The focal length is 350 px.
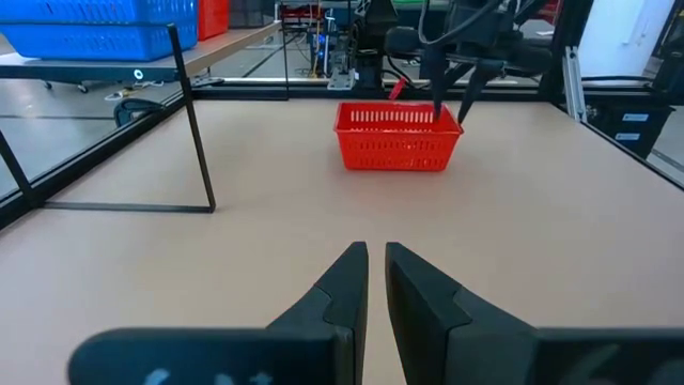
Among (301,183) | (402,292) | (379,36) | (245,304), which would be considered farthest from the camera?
(379,36)

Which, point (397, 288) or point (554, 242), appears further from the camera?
point (554, 242)

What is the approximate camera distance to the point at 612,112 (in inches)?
29.00

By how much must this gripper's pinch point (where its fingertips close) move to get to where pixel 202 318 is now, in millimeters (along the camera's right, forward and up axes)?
(-118, 152, -74)

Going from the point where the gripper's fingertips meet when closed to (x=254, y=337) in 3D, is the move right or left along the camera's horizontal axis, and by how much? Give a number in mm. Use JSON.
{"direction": "left", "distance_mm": 19}

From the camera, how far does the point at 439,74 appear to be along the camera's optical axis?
1.395 ft

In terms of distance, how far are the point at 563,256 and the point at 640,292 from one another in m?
0.06

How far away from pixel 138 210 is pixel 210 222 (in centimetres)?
9.2

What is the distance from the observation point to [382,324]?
0.850 ft

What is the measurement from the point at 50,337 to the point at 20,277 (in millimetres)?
90

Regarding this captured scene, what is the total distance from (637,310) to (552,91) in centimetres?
56.6

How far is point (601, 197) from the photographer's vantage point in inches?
16.15

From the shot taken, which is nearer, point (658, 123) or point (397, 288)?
point (397, 288)

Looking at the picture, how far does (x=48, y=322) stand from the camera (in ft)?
0.85

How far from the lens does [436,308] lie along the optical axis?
0.06m

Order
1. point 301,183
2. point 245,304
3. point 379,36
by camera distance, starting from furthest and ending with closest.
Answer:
point 379,36 → point 301,183 → point 245,304

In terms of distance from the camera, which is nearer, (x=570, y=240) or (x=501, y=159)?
(x=570, y=240)

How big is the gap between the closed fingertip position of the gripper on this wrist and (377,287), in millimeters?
191

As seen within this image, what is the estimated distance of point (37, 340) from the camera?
24.6 cm

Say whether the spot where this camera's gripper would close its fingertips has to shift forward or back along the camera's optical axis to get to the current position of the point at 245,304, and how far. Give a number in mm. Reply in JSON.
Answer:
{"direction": "forward", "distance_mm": 164}

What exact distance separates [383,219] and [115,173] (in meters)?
0.36

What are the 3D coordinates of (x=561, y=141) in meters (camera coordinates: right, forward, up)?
(0.346, 0.549, 0.086)

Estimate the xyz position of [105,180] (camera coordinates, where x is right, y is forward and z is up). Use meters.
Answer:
(-0.308, 0.440, 0.020)

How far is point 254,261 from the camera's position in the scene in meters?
0.31

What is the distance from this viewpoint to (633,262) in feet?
1.03

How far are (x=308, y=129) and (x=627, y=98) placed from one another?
0.68 m

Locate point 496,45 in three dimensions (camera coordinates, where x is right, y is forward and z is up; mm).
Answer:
(168, 381, 166)
